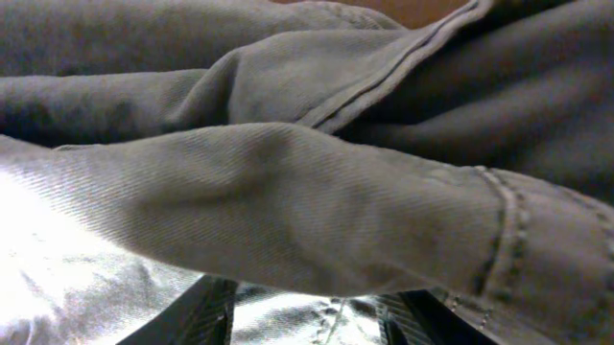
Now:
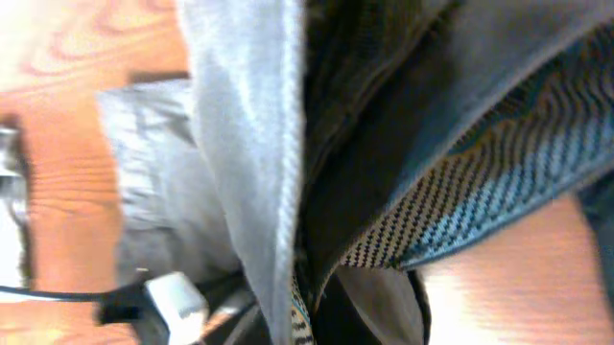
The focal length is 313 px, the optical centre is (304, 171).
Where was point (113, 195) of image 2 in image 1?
out of view
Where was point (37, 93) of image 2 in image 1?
out of view
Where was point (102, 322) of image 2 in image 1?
out of view
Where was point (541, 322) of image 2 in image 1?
out of view
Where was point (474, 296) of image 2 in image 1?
out of view
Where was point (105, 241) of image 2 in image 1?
out of view
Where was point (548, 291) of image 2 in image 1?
out of view
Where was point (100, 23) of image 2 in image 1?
out of view
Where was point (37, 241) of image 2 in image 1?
out of view
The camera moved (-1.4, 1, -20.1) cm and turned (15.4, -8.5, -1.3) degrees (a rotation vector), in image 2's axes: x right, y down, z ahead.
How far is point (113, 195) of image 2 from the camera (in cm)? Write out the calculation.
Same point in image 1: out of view, so can't triangulate
Depth ≈ 42.1 cm
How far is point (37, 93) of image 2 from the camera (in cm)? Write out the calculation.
Same point in image 1: out of view, so can't triangulate
Depth ≈ 48.5 cm
